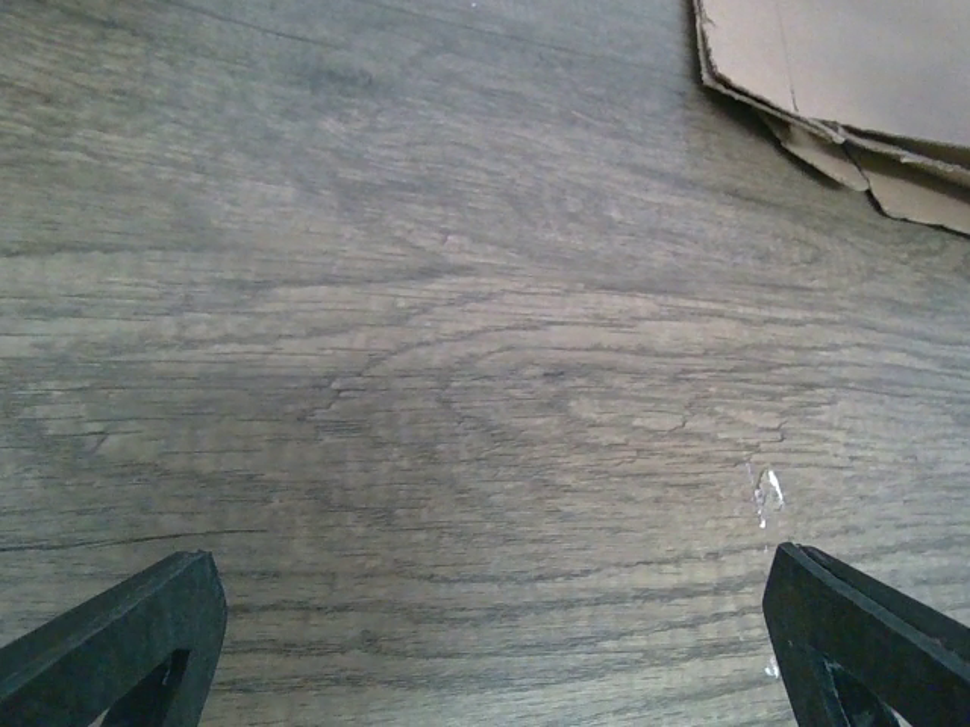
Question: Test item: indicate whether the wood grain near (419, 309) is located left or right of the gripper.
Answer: left

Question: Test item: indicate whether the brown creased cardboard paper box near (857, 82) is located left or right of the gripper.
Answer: right

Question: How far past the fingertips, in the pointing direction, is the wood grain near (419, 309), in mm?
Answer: 119

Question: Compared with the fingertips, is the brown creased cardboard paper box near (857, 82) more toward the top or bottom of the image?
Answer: Top

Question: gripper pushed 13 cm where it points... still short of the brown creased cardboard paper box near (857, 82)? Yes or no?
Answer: Yes

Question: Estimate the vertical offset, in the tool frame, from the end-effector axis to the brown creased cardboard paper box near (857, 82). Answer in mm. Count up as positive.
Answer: 79

